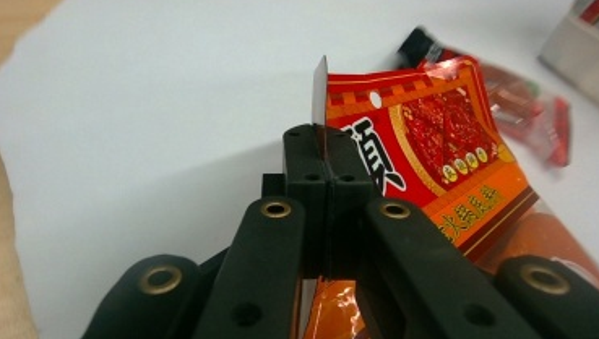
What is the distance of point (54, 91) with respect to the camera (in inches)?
7.77

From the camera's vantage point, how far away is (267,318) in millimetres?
50

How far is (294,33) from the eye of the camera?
0.999 feet

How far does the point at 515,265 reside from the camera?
0.062 m

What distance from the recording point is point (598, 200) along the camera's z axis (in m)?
0.264

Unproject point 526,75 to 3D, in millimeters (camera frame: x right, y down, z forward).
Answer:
(233, -97, 366)

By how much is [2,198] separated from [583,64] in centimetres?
48.1

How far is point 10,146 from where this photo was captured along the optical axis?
169 mm

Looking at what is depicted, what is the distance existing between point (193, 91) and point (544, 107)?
11.08 inches

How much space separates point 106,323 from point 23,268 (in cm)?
12.2

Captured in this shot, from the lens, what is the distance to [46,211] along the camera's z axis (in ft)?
0.504

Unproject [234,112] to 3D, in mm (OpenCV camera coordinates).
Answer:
(-41, -36, 224)

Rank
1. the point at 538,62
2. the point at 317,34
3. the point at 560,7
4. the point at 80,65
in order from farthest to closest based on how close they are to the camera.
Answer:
the point at 560,7, the point at 538,62, the point at 317,34, the point at 80,65

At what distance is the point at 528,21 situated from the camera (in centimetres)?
46.9

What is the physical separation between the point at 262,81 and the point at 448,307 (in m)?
0.222

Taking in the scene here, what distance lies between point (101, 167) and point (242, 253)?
0.470 feet

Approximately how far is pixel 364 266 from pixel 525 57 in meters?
0.414

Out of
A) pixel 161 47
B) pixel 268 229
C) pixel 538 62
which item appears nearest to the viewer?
pixel 268 229

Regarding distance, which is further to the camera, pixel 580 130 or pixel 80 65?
pixel 580 130

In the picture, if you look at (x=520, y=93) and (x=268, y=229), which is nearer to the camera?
(x=268, y=229)

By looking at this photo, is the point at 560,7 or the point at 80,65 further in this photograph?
the point at 560,7

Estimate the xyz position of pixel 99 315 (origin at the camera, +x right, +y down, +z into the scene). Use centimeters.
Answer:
(-3.0, 2.2, 5.1)

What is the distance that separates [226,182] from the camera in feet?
0.618
